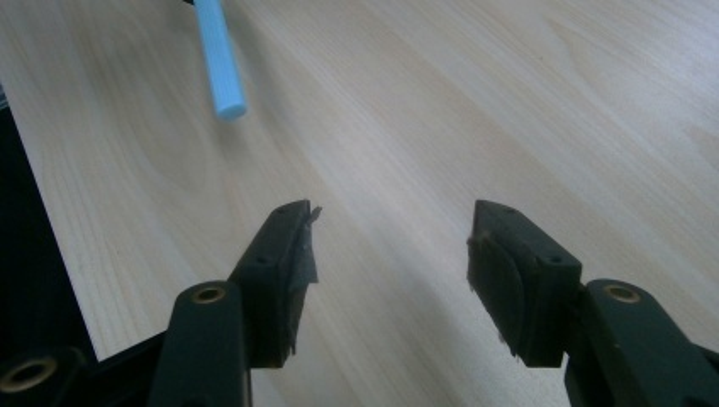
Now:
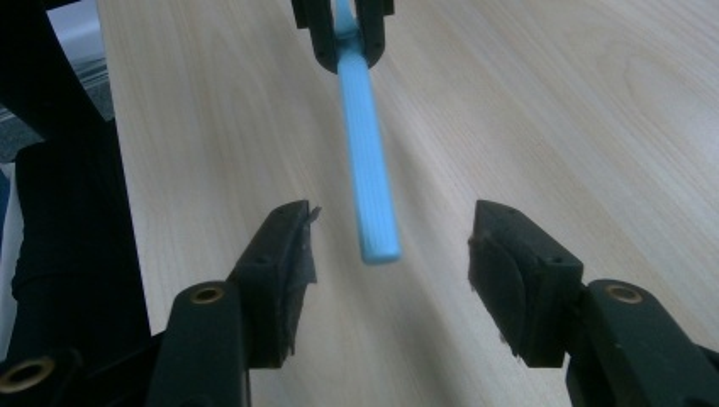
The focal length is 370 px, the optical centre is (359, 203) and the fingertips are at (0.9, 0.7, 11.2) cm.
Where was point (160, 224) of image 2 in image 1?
[55, 157]
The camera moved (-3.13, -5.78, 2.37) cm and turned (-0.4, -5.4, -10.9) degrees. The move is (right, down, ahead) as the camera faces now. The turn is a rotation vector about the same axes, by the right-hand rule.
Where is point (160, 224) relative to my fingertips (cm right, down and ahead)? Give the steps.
In image 1: (55, 157)
Lens distortion: small
With the camera's turn undone = (55, 157) rotated by (0.4, 5.4, 10.9) degrees = (122, 108)
Parallax in y = 108 - 224 = -116 px
Pixels from centre = 108 - 203 = -95 px
Depth = (focal length × move down - pixels from centre × move ahead) / parallax = (370 × (-5.78) - (-95) × 2.37) / (-116) = (-2138.6 - (-225.15)) / (-116) = -1913.45 / (-116) = 16.5 cm
Right of the camera = (x - centre x) × depth / focal length = (160 - 359) × 16.5 / 370 = -8.9 cm
Down from the camera = (y - centre y) × depth / focal length = (224 - 203) × 16.5 / 370 = 0.9 cm
Offset = (right, down, depth) - fingertips = (-8.9, 0.9, 16.5) - (0.9, 0.7, 11.2) = (-9.8, 0.2, 5.3) cm
Between the fingers? no
